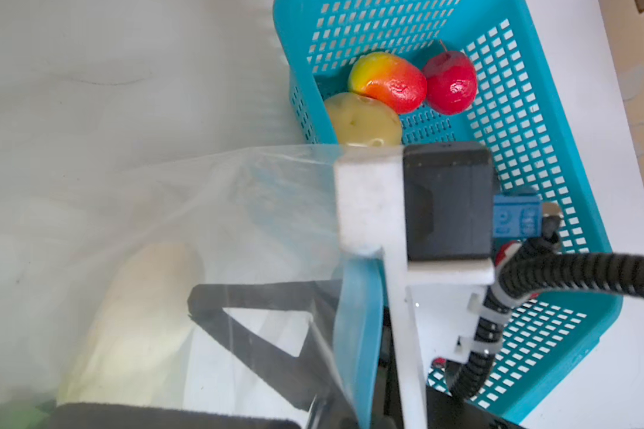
The real width of the red round fruit at pixel x=451, y=80 is roughly 5.1 centimeters.
The red-yellow fruit at pixel x=389, y=80 and the light-blue zipper strip at pixel x=359, y=336 are 30.8 centimeters apart.
Comparing the red round fruit at pixel x=451, y=80 and the light-blue zipper strip at pixel x=359, y=336, the smaller distance from the camera belongs to the light-blue zipper strip.
